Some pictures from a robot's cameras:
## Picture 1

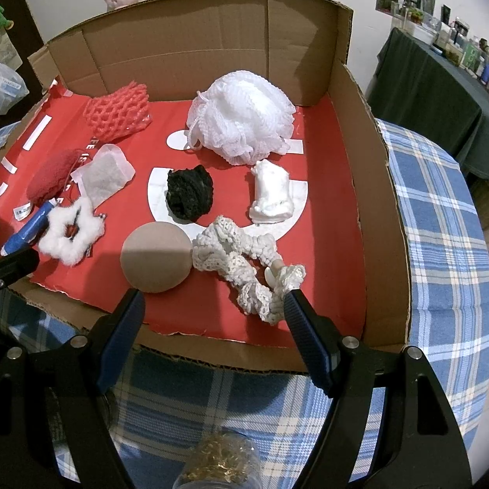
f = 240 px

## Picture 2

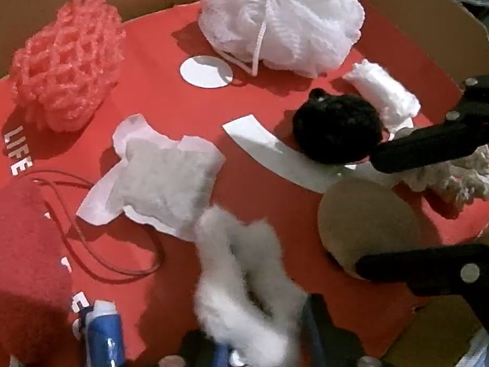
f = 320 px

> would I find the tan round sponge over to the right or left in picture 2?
right
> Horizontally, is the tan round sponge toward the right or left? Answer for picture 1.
left
